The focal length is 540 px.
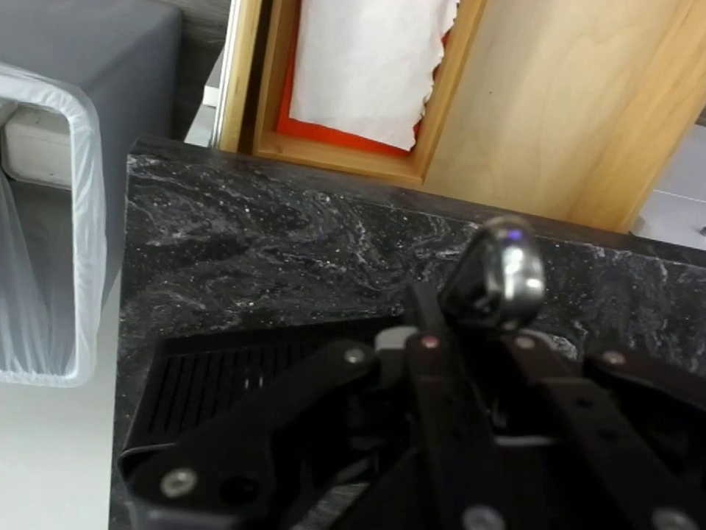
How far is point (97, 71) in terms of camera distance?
0.58m

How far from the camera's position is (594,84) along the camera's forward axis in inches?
20.35

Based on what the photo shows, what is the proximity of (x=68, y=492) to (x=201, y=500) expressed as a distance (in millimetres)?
852

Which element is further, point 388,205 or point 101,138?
point 101,138

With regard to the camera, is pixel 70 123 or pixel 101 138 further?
pixel 101 138

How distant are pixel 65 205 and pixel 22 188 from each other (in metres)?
0.08

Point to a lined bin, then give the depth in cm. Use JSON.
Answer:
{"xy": [87, 242], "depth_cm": 55.5}

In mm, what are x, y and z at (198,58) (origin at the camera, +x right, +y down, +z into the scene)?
(-330, -442, 1154)

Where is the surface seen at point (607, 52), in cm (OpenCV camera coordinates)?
(23.6, -19.7, 50.2)

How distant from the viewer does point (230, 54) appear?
40.6 cm

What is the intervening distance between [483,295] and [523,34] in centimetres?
43.2

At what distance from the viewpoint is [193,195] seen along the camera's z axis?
36.8 cm

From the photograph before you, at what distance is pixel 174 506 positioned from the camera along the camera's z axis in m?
0.08

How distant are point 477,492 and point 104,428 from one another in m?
0.94

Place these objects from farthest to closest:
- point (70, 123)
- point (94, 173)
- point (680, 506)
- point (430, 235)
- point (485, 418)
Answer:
point (94, 173) > point (70, 123) > point (430, 235) > point (485, 418) > point (680, 506)

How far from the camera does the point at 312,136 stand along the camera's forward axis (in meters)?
0.50

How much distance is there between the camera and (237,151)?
433 millimetres

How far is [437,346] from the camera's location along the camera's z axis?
0.415ft
